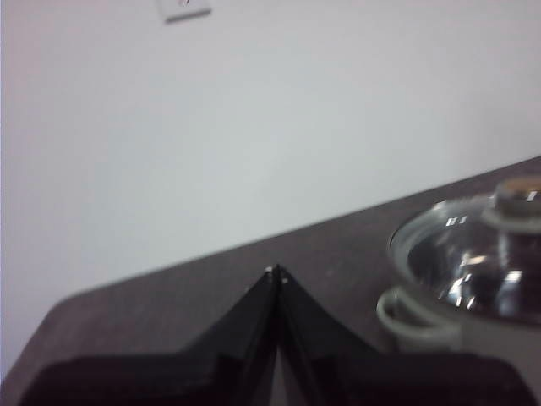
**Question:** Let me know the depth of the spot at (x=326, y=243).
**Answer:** The camera is 29.8 in from the spot at (x=326, y=243).

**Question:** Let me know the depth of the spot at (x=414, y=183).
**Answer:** The camera is 36.1 in from the spot at (x=414, y=183).

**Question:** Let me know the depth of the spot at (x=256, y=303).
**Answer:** The camera is 4.1 in from the spot at (x=256, y=303).

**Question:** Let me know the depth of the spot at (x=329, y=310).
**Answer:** The camera is 21.7 in from the spot at (x=329, y=310).

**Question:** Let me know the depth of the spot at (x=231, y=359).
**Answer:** The camera is 2.6 in from the spot at (x=231, y=359).

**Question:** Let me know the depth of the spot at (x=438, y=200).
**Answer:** The camera is 33.3 in from the spot at (x=438, y=200).

